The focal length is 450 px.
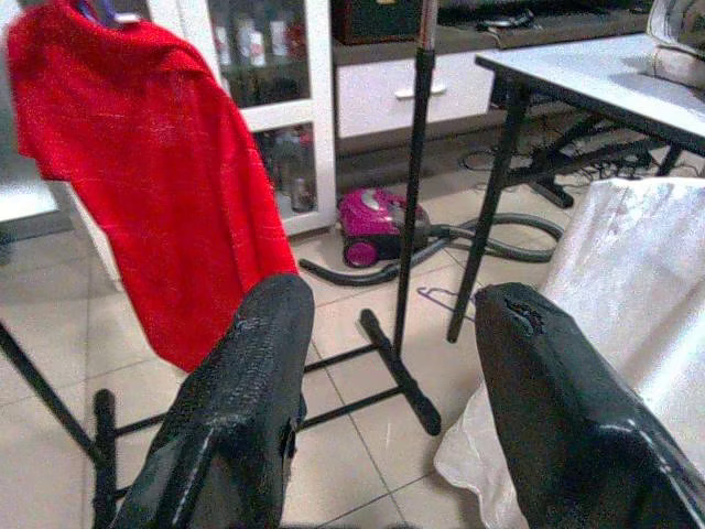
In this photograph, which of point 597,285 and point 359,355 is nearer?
point 597,285

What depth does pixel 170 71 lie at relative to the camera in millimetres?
464

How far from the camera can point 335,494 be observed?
0.845 m

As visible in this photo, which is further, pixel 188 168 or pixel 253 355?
pixel 188 168

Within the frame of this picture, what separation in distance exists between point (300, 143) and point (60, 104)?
0.758 m

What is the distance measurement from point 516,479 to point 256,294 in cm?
5.9

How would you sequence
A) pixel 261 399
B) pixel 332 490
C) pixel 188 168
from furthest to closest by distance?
pixel 332 490 → pixel 188 168 → pixel 261 399

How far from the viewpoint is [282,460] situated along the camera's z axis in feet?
0.230

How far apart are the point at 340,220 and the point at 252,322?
126.5 cm

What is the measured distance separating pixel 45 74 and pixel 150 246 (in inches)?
9.58

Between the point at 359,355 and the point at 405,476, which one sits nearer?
the point at 405,476

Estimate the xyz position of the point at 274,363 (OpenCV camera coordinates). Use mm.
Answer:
(-12, 15, 68)

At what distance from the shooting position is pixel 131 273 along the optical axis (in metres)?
0.708

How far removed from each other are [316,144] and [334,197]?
0.601 feet

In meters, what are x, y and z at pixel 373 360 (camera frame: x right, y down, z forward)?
(0.046, 0.228, 1.079)

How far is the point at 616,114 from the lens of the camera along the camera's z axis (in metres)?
0.575

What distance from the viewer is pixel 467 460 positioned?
0.774 metres

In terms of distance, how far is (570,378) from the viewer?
0.066 m

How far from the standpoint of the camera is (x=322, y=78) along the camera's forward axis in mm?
1151

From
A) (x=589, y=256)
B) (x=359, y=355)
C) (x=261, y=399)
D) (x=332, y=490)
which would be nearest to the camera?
(x=261, y=399)

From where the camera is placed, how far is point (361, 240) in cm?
129.3

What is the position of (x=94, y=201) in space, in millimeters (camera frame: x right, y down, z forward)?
(-362, -90, 622)

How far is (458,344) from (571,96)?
674 millimetres
